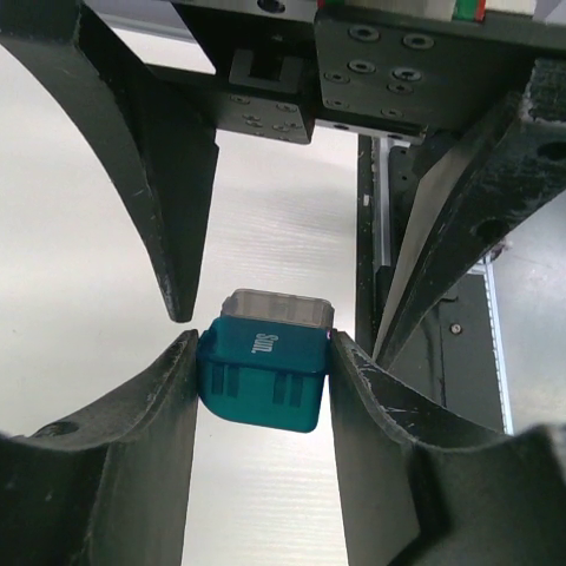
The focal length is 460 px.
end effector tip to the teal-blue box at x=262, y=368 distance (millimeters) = 14
